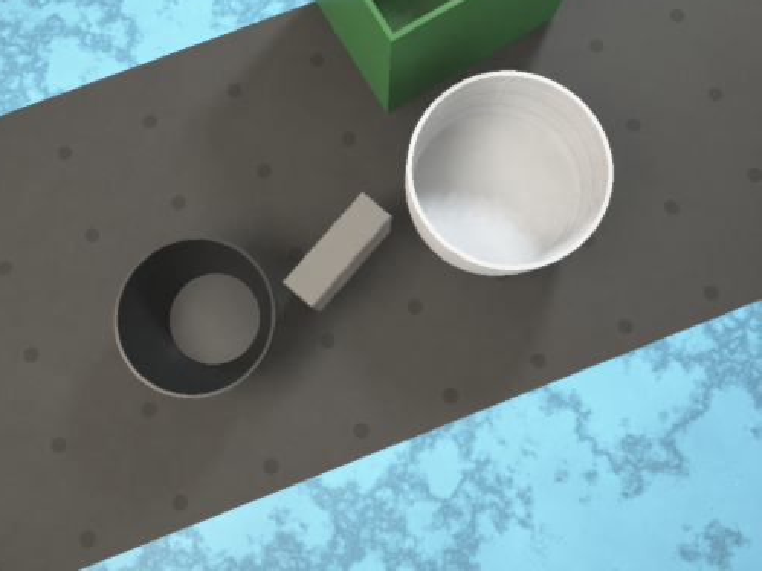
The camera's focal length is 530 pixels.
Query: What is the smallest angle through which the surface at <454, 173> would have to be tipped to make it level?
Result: 0 degrees
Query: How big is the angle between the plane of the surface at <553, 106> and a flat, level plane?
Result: 88 degrees
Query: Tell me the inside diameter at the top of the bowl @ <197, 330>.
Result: 7.9 cm
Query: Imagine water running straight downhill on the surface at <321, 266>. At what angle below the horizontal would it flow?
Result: 0 degrees
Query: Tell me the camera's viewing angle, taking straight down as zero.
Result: 6 degrees
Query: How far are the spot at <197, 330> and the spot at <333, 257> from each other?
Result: 9.5 cm
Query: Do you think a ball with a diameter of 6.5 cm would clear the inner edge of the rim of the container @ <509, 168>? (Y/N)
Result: Y
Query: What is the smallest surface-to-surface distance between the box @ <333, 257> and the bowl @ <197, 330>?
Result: 0.7 cm
